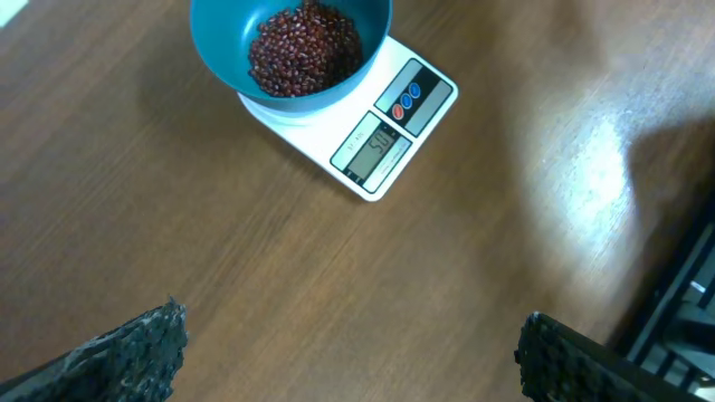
Prompt: sideways move needed to align with the bowl at (x=292, y=50)? Round it. Say it as you would aloud.
Response: Left six centimetres.

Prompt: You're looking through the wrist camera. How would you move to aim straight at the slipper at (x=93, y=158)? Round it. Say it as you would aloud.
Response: Slipper not found.

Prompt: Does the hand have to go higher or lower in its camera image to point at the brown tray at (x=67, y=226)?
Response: Not in view.

